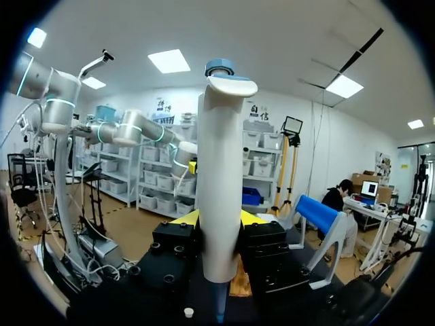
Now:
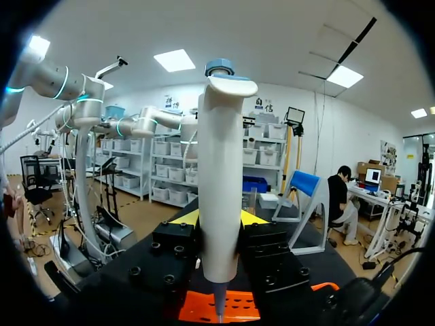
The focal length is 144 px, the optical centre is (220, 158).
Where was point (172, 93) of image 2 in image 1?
[164, 96]
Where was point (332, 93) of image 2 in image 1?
[329, 103]
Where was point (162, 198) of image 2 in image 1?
[149, 207]
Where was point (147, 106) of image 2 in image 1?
[130, 110]
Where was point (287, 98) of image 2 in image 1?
[284, 107]
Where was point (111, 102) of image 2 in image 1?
[101, 101]
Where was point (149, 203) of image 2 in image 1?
[137, 210]
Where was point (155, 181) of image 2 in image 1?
[143, 188]
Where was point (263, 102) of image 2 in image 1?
[258, 110]
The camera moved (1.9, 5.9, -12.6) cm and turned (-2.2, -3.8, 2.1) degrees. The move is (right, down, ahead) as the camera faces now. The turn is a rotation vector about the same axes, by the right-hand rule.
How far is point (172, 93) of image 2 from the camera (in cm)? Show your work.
In image 1: (164, 96)
Lens distortion: too large to triangulate
Depth ≈ 297.8 cm
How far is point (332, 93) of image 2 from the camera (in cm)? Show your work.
In image 1: (329, 103)
Lens distortion: too large to triangulate
Depth ≈ 219.1 cm
